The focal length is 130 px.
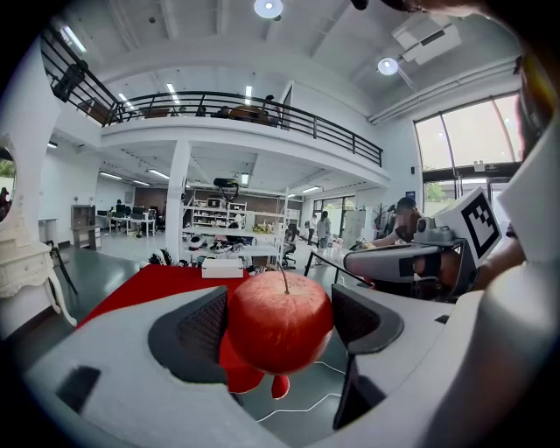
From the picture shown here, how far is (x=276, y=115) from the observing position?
2.59 metres

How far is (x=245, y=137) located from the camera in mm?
2170

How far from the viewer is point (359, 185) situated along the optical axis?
4451 mm

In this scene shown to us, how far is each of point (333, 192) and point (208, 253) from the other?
17.968 feet

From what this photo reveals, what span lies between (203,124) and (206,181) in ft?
13.77

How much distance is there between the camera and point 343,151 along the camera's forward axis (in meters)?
2.74

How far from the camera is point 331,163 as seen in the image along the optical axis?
273.7cm

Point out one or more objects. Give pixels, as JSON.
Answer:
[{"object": "apple", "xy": [281, 320]}]

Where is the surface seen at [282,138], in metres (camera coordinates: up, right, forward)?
(1.630, 0.037, 2.314)

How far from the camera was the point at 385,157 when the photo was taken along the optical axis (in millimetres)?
3461

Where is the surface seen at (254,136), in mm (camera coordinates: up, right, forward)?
(1634, -492, 2211)

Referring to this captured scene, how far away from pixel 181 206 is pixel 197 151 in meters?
1.85

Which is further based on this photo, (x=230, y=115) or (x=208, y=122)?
(x=230, y=115)

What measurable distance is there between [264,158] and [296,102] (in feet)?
5.76

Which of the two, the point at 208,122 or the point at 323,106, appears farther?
the point at 323,106

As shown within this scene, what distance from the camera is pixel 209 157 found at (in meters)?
3.32

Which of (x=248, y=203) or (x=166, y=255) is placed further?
(x=248, y=203)

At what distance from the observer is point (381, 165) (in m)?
3.56
